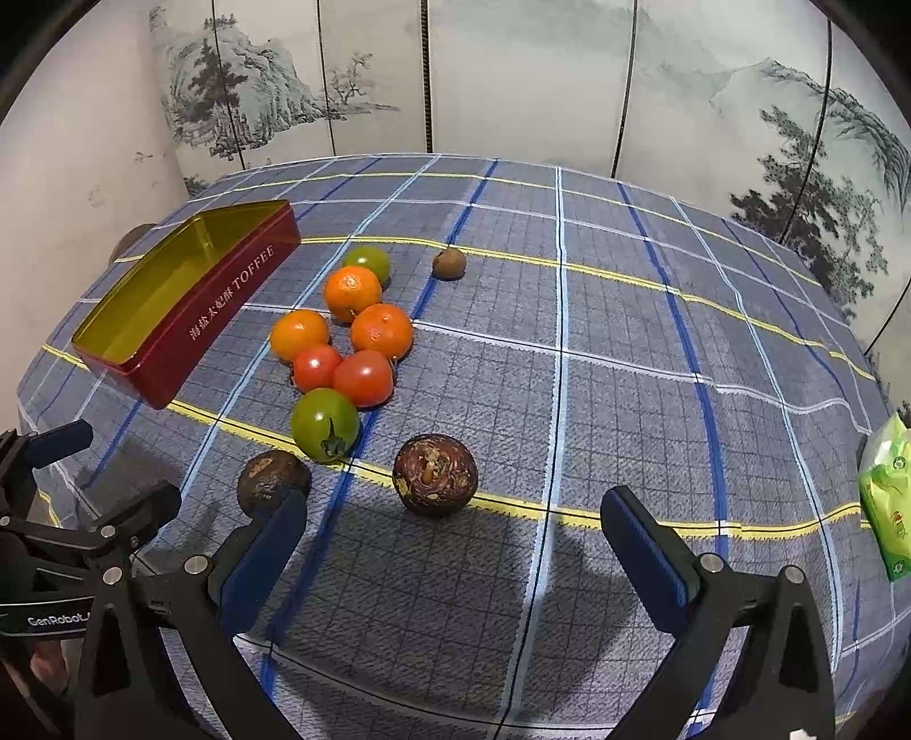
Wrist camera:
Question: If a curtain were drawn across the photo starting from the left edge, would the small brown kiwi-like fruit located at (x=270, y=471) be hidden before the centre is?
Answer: Yes

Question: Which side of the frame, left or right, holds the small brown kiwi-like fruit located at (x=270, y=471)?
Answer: Left

